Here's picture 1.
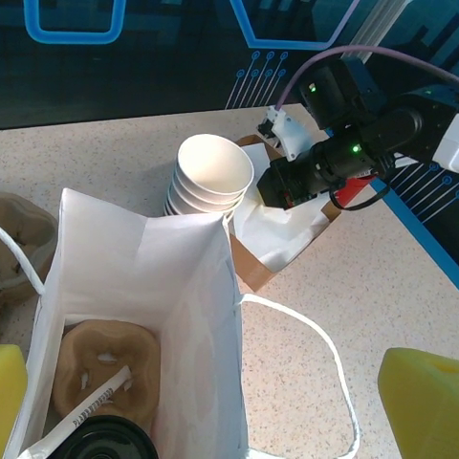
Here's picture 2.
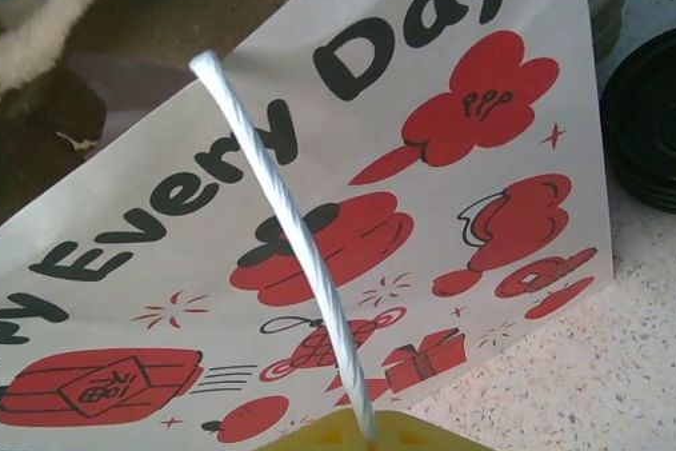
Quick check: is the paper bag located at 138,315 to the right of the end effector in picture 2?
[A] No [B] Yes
A

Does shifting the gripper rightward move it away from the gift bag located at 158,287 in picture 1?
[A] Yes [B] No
A

